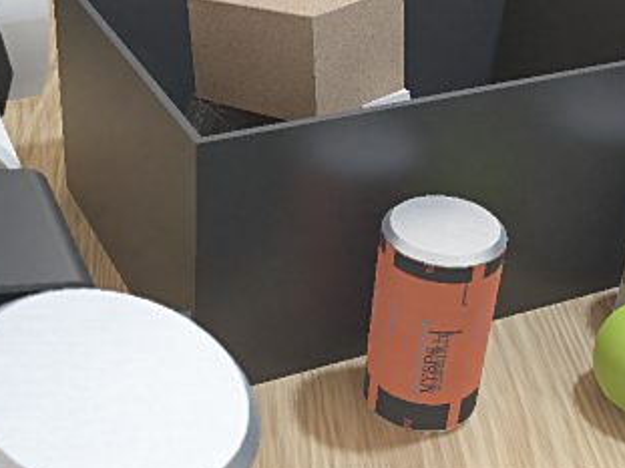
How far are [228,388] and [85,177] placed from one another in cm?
57.1

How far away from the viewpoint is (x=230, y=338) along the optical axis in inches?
25.42

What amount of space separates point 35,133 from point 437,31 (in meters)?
0.33

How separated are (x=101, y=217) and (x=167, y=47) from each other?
13.9 centimetres

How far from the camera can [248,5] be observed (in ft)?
2.21

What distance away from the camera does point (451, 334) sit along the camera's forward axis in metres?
0.61

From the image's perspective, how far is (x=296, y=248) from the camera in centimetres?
63.3

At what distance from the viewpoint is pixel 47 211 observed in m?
0.34

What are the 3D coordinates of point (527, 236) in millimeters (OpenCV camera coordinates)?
(133, 1, 714)

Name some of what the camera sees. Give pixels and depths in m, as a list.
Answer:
- box (298,43): 0.658 m

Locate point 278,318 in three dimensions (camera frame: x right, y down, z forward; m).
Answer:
(-0.020, 0.048, 0.655)

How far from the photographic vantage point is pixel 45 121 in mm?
933

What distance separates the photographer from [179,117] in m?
0.59

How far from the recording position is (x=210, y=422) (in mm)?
231
